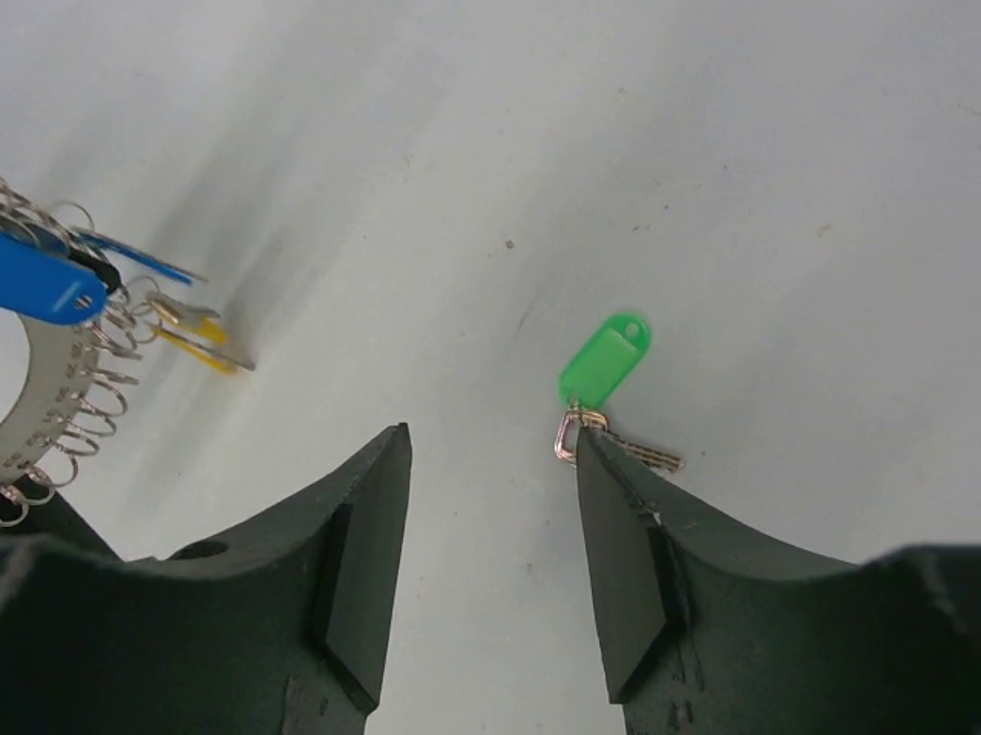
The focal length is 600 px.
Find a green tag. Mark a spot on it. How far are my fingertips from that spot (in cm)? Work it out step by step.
Where the fingertips would meet: at (492, 439), depth ≈ 14.9 cm
Green tag: at (618, 345), depth ≈ 25.7 cm
Forward = object depth − fingertip depth = 25.7 − 14.9 = 10.8 cm
Right of the fingertips ≈ 5.3 cm
Down from the fingertips ≈ -2.8 cm
Straight-line distance = √(forward² + right² + down²) = √(10.8² + 5.3² + (-2.8)²) = 12.4 cm
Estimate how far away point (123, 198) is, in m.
0.339
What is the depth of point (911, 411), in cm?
22.8
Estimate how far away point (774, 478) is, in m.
0.238
